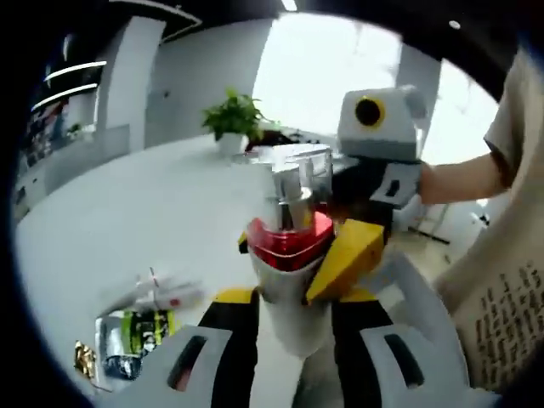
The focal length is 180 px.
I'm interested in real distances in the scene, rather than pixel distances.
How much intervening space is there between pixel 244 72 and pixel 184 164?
1975mm

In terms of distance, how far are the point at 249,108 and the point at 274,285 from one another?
971 mm

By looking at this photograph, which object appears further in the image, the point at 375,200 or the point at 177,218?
the point at 177,218

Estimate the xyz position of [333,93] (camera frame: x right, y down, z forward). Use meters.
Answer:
(0.538, -1.402, 1.827)

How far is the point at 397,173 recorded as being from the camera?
0.119m

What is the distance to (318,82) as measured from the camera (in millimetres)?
1791

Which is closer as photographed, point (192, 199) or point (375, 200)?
point (375, 200)

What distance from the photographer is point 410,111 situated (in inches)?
4.27

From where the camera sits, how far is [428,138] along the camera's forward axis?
1.657 meters

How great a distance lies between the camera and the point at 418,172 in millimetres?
112

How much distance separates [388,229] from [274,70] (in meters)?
2.496

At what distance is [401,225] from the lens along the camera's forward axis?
0.307ft

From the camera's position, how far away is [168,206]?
426mm

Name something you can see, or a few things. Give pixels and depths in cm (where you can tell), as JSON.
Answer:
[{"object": "white table", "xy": [127, 204]}, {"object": "green packet", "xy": [140, 328]}, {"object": "potted plant", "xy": [231, 118], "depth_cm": 80.2}, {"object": "white bottle", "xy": [293, 318], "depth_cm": 8.7}, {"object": "clear cap", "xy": [293, 182]}]

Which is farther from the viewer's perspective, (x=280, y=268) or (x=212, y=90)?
(x=212, y=90)

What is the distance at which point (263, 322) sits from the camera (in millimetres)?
236

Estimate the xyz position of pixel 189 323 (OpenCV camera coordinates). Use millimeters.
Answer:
(-147, 169, 197)

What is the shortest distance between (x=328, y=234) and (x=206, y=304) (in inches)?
10.08
